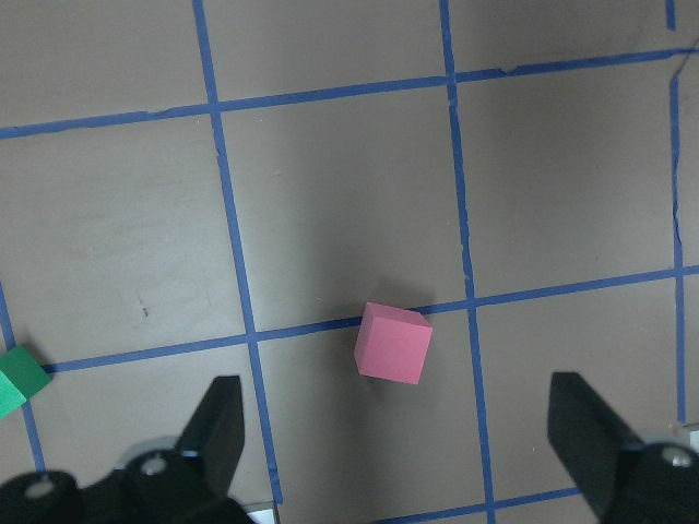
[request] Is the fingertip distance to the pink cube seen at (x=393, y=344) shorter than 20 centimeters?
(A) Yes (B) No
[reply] (B) No
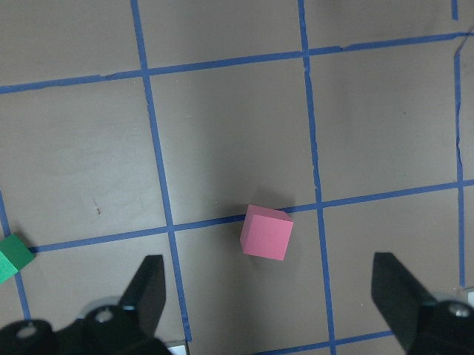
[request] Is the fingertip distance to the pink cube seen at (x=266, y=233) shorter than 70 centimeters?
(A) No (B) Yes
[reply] (B) Yes
